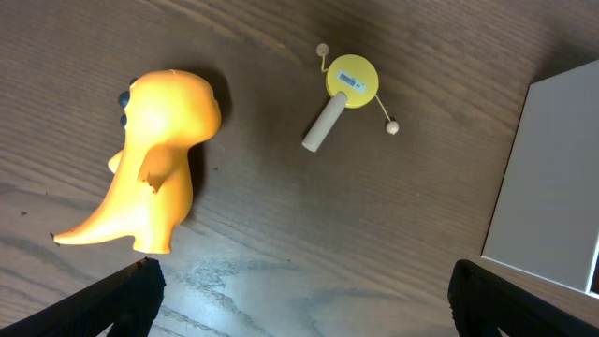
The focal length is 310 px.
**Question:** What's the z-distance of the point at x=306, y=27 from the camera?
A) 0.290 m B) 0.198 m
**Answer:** A) 0.290 m

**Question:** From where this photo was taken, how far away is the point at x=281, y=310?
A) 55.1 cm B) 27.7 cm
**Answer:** B) 27.7 cm

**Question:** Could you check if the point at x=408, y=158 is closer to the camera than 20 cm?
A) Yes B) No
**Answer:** B) No

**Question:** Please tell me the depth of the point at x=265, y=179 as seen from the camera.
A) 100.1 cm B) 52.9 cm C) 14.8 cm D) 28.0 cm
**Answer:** D) 28.0 cm

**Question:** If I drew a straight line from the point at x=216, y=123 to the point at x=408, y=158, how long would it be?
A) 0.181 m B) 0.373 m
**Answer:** A) 0.181 m

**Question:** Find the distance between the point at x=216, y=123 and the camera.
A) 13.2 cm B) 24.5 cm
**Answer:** B) 24.5 cm

